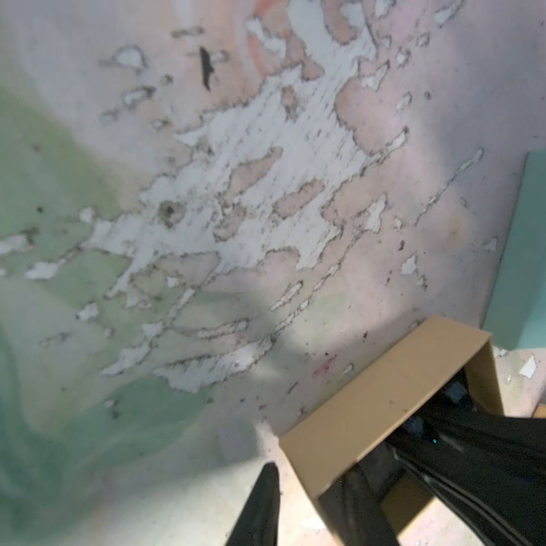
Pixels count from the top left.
Give the lateral move that would center the gripper on the box @ (x=366, y=410).
right: 1.8 centimetres
At what distance from the camera does the box @ (x=366, y=410) appear?
[a] 18.1 centimetres
[b] 9.8 centimetres
b
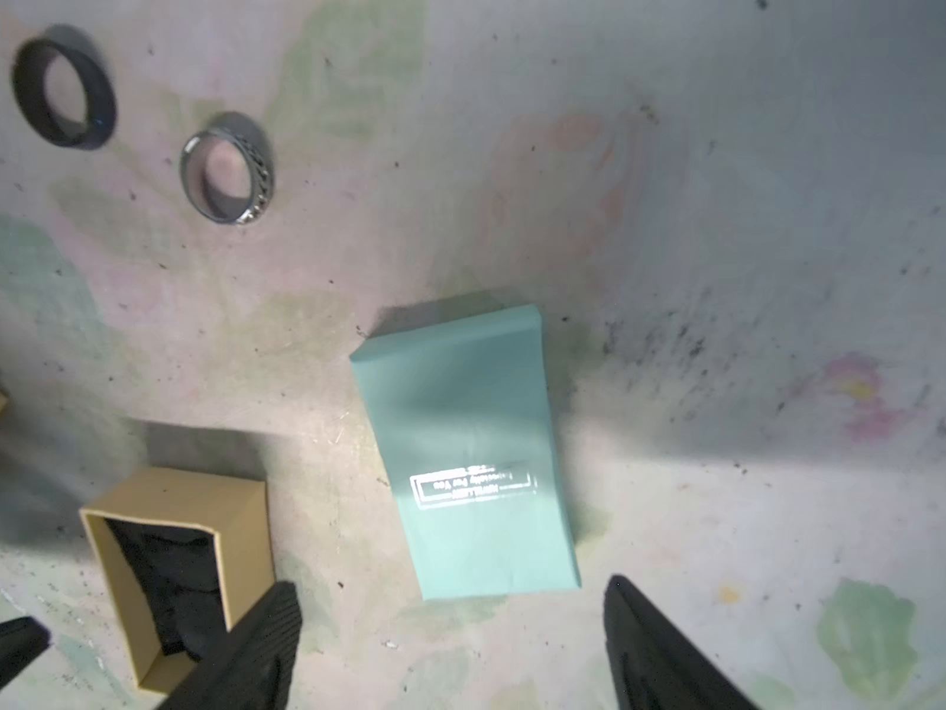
Give the lateral move that would center the gripper on the tan box @ (x=164, y=496).
[a] left: 9.4 centimetres
[b] right: 9.4 centimetres
a
At what distance from the camera does the tan box @ (x=164, y=496) appear?
[a] 7.0 centimetres
[b] 49.1 centimetres
[c] 25.7 centimetres
[d] 13.4 centimetres
d
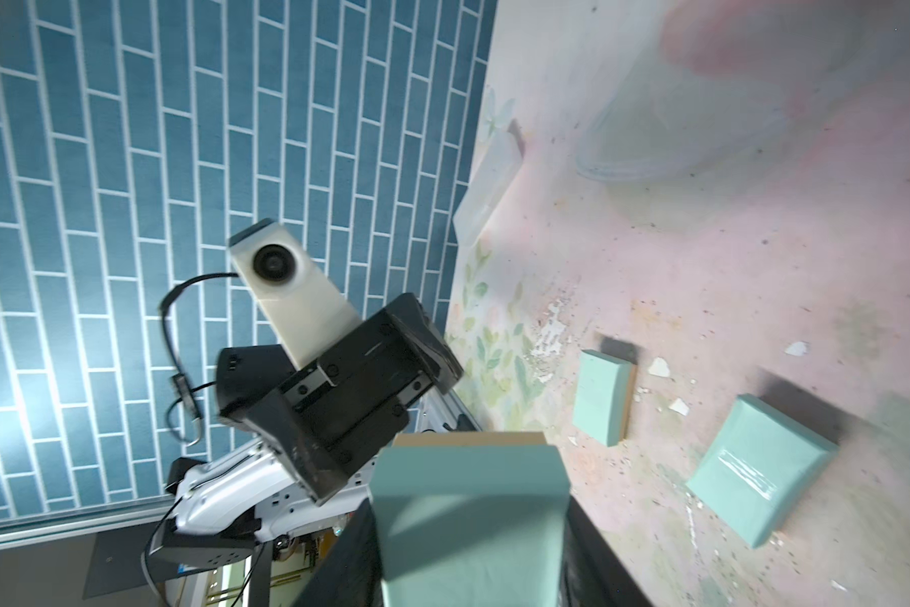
Give the lateral move that would center the gripper on the mint-green lift-off lid box @ (x=767, y=456).
[a] right: 19.9 centimetres
[b] left: 19.9 centimetres
a
At what distance from the camera does the mint-green lift-off lid box @ (x=767, y=456) appear?
[a] 38.8 centimetres
[b] 22.2 centimetres
b
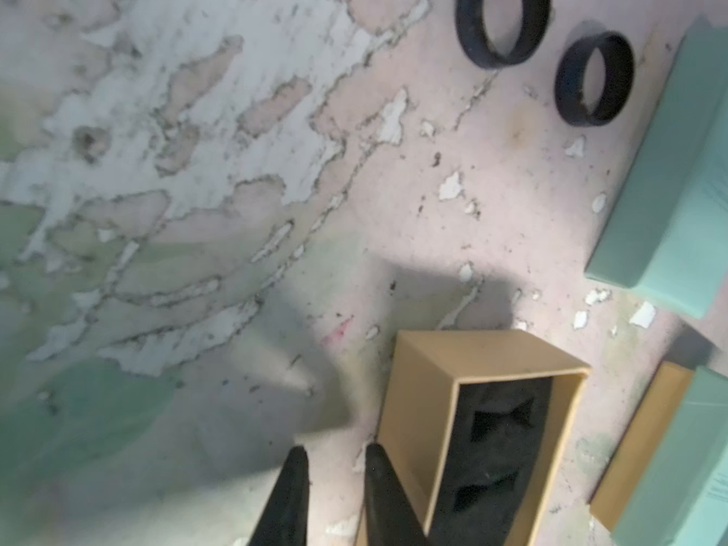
Give the lateral move that would center the gripper on the mint-green box @ (x=712, y=148).
[a] left: 11.1 centimetres
[b] right: 11.1 centimetres
b
At what distance from the camera does the mint-green box @ (x=712, y=148) appear?
[a] 1.5 centimetres
[b] 10.8 centimetres
[c] 5.5 centimetres
[d] 2.9 centimetres
b
